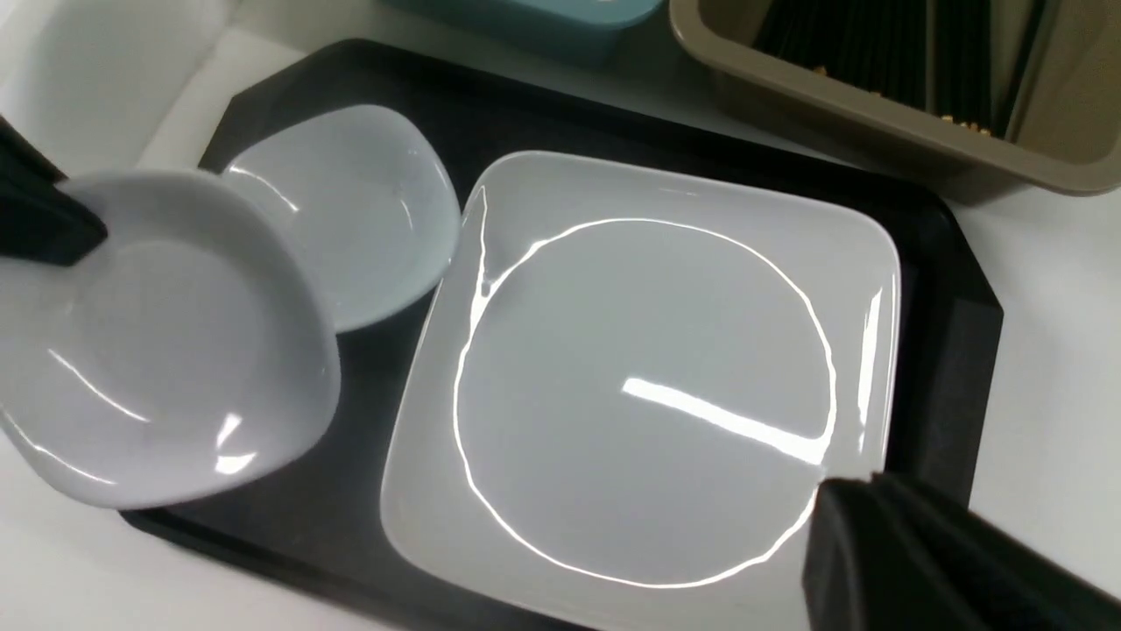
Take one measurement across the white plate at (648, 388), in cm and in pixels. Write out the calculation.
Real size: about 24.5 cm
Edges: (416, 356), (884, 450)
Size in pixels = sqrt((884 - 416)^2 + (450 - 356)^2) = 477 px
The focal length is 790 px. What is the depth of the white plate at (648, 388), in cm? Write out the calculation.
Depth = focal length * real size / size in pixels = 790 * 24.5 / 477 = 40.6 cm
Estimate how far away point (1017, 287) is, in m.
0.443
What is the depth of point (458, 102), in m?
0.477
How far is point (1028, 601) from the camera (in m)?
0.078
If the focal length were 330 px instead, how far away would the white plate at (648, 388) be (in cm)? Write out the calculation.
Depth = focal length * real size / size in pixels = 330 * 24.5 / 477 = 16.9 cm
